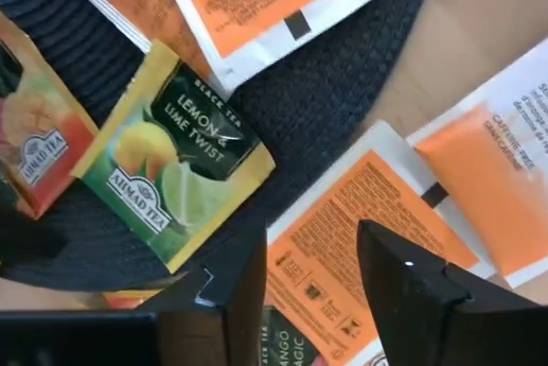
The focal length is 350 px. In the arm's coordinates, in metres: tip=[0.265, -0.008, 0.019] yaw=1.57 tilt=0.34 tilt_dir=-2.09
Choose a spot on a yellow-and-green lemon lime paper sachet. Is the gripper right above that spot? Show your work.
Yellow-and-green lemon lime paper sachet: at (174, 153)
Where the gripper would land: (333, 218)
Error right in the picture ≈ -0.064 m
Error up in the picture ≈ 0.023 m
Picture right, in the arm's axes = (cos(yaw), sin(yaw)) = (cos(1.57), sin(1.57)) = (0.001, 1.000)
Picture up, in the arm's axes = (-sin(yaw), cos(yaw)) = (-1.000, 0.001)
Move = error right · picture right + error up · picture up = -0.064 · (0.001, 1.000) + 0.023 · (-1.000, 0.001) = (-0.023, -0.064) m
New position = tip + move = (0.265, -0.008) + (-0.023, -0.064) = (0.242, -0.072) m
Distance to move = √((-0.023)² + (-0.064)²) = 0.068 m
Lined up (within 0.02 m)? 0.068 ≥ 0.02, so no
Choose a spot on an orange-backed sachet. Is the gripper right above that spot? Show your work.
Orange-backed sachet: at (329, 237)
Where the gripper would land: (333, 218)
Error right in the picture ≈ -0.002 m
Error up in the picture ≈ -0.007 m
Picture right, in the arm's axes = (cos(yaw), sin(yaw)) = (cos(1.57), sin(1.57)) = (0.001, 1.000)
Picture up, in the arm's axes = (-sin(yaw), cos(yaw)) = (-1.000, 0.001)
Move = error right · picture right + error up · picture up = -0.002 · (0.001, 1.000) + (-0.007) · (-1.000, 0.001) = (0.007, -0.002) m
New position = tip + move = (0.265, -0.008) + (0.007, -0.002) = (0.272, -0.010) m
Distance to move = √(0.007² + (-0.002)²) = 0.007 m
Lined up (within 0.02 m)? 0.007 < 0.02, so yes
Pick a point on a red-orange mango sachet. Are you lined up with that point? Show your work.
Red-orange mango sachet: at (23, 122)
Where the gripper would land: (333, 218)
Error right in the picture ≈ -0.143 m
Error up in the picture ≈ 0.035 m
Picture right, in the arm's axes = (cos(yaw), sin(yaw)) = (cos(1.57), sin(1.57)) = (0.001, 1.000)
Picture up, in the arm's axes = (-sin(yaw), cos(yaw)) = (-1.000, 0.001)
Move = error right · picture right + error up · picture up = -0.143 · (0.001, 1.000) + 0.035 · (-1.000, 0.001) = (-0.035, -0.143) m
New position = tip + move = (0.265, -0.008) + (-0.035, -0.143) = (0.230, -0.151) m
Distance to move = √((-0.035)² + (-0.143)²) = 0.147 m
Lined up (within 0.02 m)? 0.147 ≥ 0.02, so no
